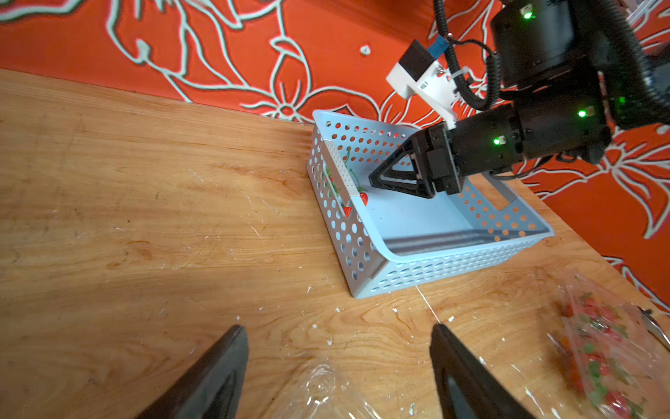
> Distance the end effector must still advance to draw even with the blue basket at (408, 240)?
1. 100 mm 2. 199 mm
2.
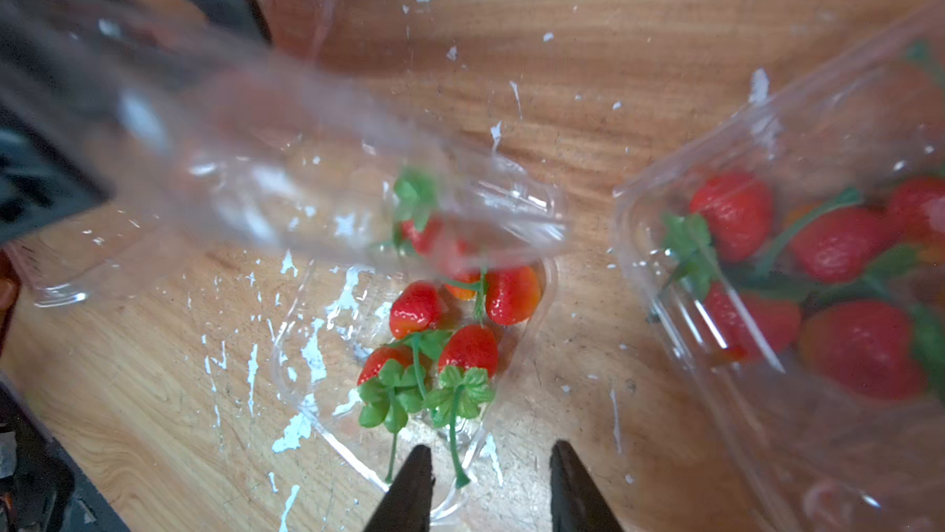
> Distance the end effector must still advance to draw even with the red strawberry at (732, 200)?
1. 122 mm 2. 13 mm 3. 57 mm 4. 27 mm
3.
